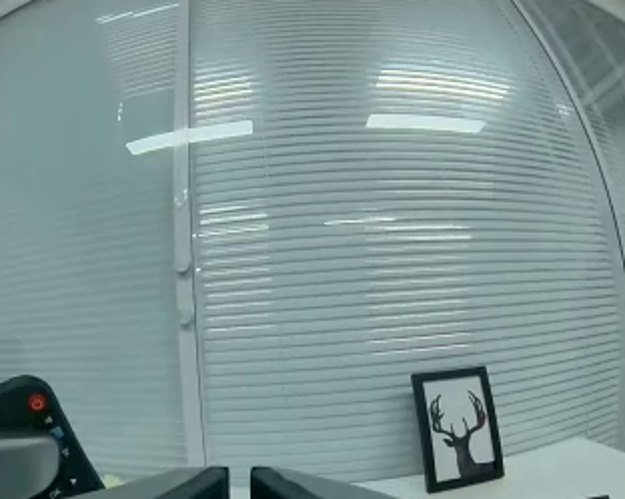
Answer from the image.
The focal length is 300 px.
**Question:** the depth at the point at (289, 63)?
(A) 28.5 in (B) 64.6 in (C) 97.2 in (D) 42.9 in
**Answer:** A

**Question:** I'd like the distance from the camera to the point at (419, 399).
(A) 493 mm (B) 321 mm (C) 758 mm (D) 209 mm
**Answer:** A

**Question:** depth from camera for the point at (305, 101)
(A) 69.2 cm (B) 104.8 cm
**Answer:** A

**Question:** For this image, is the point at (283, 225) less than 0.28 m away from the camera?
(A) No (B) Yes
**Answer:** A

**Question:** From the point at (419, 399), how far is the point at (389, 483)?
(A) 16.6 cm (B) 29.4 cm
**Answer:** A

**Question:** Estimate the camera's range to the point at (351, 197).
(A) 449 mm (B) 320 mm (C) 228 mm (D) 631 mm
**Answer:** D

